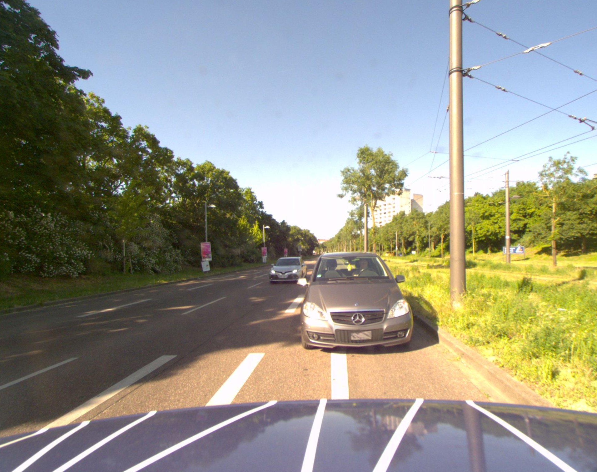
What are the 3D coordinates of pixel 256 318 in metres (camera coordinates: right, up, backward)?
(-1.11, -2.24, -7.72)

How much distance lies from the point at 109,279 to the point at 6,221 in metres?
5.20

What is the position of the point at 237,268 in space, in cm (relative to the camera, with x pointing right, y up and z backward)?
(-686, -384, -3372)

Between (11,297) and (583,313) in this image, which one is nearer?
(583,313)

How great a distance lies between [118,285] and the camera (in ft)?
55.0

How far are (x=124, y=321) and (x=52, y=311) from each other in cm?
452

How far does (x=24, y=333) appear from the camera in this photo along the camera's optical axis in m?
7.47

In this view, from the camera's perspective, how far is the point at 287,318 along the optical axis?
754 centimetres

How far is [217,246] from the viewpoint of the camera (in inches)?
1433

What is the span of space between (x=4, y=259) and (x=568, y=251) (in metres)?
51.8

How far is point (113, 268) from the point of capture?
67.8ft

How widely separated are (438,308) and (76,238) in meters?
20.4

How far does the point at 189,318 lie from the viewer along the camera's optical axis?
812cm

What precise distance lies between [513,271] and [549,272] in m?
1.97

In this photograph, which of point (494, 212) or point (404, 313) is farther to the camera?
point (494, 212)

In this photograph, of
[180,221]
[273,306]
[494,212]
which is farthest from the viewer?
[494,212]

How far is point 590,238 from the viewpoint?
34797 mm

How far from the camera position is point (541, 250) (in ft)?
124

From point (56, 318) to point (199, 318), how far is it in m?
4.71

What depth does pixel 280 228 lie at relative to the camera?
199ft

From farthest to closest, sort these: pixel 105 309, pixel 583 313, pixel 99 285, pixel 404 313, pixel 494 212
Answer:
pixel 494 212, pixel 99 285, pixel 105 309, pixel 583 313, pixel 404 313

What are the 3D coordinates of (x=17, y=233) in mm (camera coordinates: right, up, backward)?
(-13303, 60, -14998)

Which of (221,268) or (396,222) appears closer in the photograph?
(221,268)
